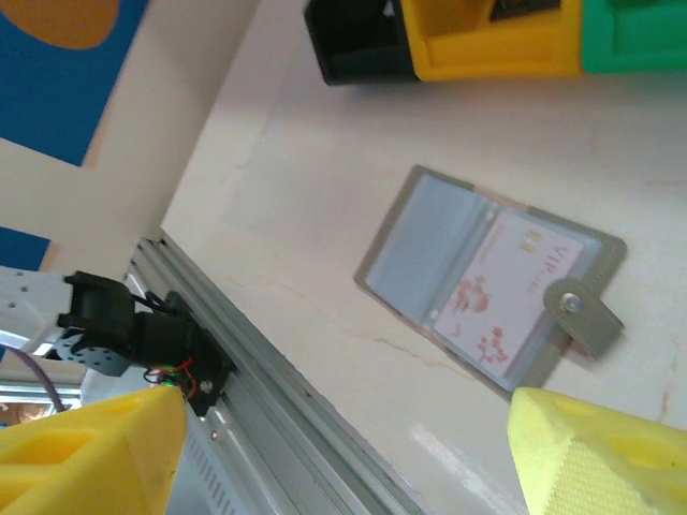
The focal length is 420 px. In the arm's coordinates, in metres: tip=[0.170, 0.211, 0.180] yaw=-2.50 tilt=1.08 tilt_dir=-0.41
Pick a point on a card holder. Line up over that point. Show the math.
Card holder: pixel (497, 278)
Spot straight below the gripper: (578, 424)
Error right in the picture ~ -0.027 m
Error up in the picture ~ 0.083 m
Picture right, in the arm's axes = (cos(yaw), sin(yaw)) = (cos(-2.50), sin(-2.50)) = (-0.801, -0.598)
Picture up, in the arm's axes = (-sin(yaw), cos(yaw)) = (0.598, -0.801)
Move = error right * picture right + error up * picture up = -0.027 * (-0.801, -0.598) + 0.083 * (0.598, -0.801) = (0.071, -0.050) m
New position = tip + move = (0.170, 0.211) + (0.071, -0.050) = (0.241, 0.161) m
Length of the move = sqrt(0.071**2 + (-0.050)**2) = 0.087 m
Lined up to begin with (within 0.02 m)? 0.087 >= 0.02, so no
